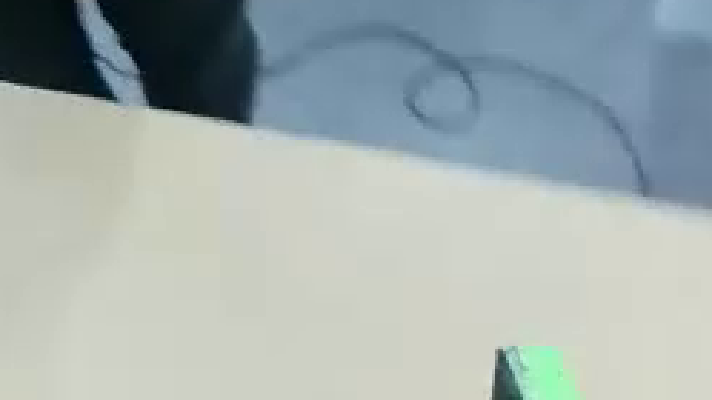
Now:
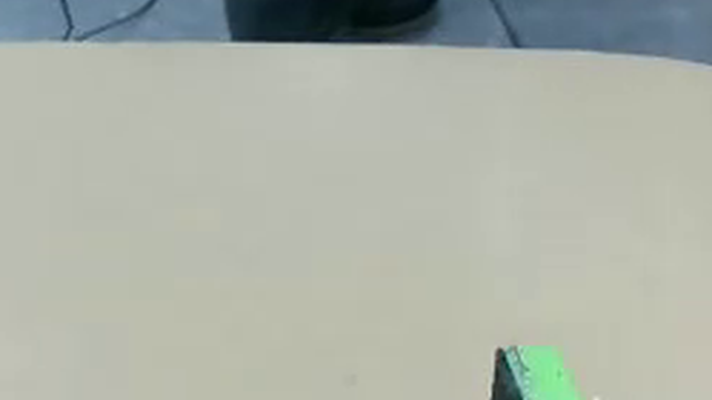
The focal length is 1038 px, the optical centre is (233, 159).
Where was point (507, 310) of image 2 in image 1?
out of view
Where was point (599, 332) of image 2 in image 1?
out of view
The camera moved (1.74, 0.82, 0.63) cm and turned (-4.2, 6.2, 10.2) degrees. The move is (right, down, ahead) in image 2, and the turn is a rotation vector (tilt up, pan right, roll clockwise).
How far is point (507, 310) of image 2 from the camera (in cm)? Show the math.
In image 1: out of view, so can't triangulate
Depth: about 29.2 cm
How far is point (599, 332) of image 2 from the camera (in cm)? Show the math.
In image 1: out of view, so can't triangulate
Depth: about 28.3 cm
